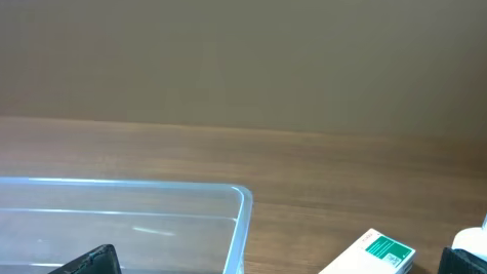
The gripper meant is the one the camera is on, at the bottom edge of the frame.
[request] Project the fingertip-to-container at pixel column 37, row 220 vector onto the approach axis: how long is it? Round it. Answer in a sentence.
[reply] The along-axis distance from the fingertips to the container at pixel column 37, row 220 works out to 19 centimetres.
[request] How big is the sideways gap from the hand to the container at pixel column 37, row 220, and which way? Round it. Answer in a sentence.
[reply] The left/right displacement of the container at pixel column 37, row 220 relative to the tool tip is 25 centimetres left.
